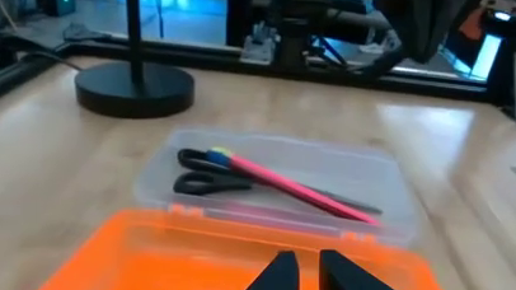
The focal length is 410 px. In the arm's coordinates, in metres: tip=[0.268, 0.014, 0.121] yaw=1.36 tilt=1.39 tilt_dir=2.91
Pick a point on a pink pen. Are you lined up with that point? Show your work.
Pink pen: pixel (295, 187)
Where the gripper would land if it went straight down: below the picture
Error right in the picture ≈ 0.026 m
Error up in the picture ≈ 0.241 m
Picture right, in the arm's axes = (cos(yaw), sin(yaw)) = (cos(1.36), sin(1.36)) = (0.209, 0.978)
Picture up, in the arm's axes = (-sin(yaw), cos(yaw)) = (-0.978, 0.209)
Move = error right × picture right + error up × picture up = 0.026 × (0.209, 0.978) + 0.241 × (-0.978, 0.209) = (-0.230, 0.076) m
New position = tip + move = (0.268, 0.014) + (-0.230, 0.076) = (0.038, 0.090) m
Distance to move = √((-0.230)² + 0.076²) = 0.242 m
Lined up (within 0.02 m)? 0.242 ≥ 0.02, so no
